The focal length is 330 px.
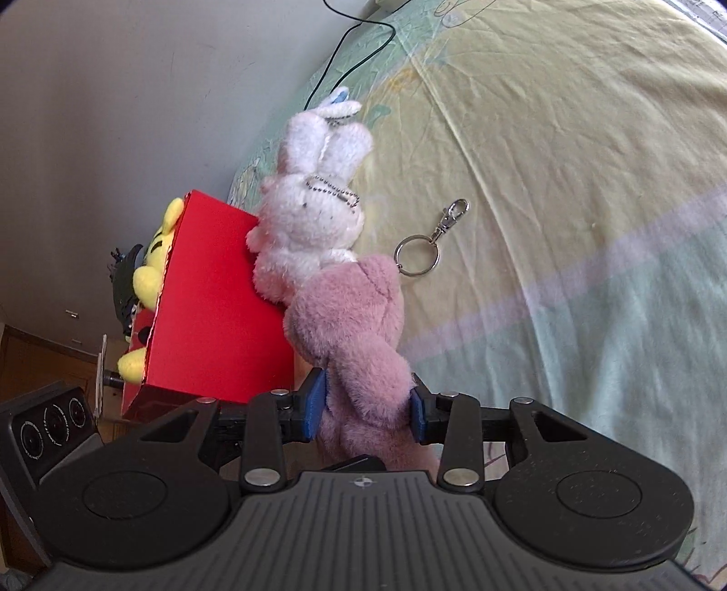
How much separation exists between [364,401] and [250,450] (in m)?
0.057

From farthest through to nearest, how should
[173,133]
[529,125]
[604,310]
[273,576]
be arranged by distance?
[173,133] > [529,125] > [604,310] > [273,576]

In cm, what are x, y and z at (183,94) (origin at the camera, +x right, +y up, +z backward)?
(-39.3, 43.3, -55.9)

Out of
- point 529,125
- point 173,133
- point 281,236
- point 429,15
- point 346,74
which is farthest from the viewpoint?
point 173,133

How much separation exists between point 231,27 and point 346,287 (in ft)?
2.069

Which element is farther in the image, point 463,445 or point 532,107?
point 532,107

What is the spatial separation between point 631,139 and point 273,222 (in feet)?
0.796

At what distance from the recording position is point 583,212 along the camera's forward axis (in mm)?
140

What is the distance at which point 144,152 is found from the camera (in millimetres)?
671

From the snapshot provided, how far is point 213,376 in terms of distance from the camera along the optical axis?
239 millimetres

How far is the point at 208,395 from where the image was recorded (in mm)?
230

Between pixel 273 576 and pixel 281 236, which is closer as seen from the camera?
pixel 273 576

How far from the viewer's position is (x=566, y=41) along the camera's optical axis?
0.525ft

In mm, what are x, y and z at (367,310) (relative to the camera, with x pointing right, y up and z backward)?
(1, -6, -141)

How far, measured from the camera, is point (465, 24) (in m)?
0.253

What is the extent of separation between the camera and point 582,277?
5.26 inches

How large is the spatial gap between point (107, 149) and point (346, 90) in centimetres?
75.4

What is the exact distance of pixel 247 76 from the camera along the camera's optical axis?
1.824ft

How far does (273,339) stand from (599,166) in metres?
0.279

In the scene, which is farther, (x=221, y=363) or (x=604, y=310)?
(x=221, y=363)

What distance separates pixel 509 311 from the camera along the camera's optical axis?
0.160 m

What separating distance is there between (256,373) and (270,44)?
597 mm

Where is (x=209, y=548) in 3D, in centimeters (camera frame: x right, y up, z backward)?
(-2.3, -3.8, -3.6)
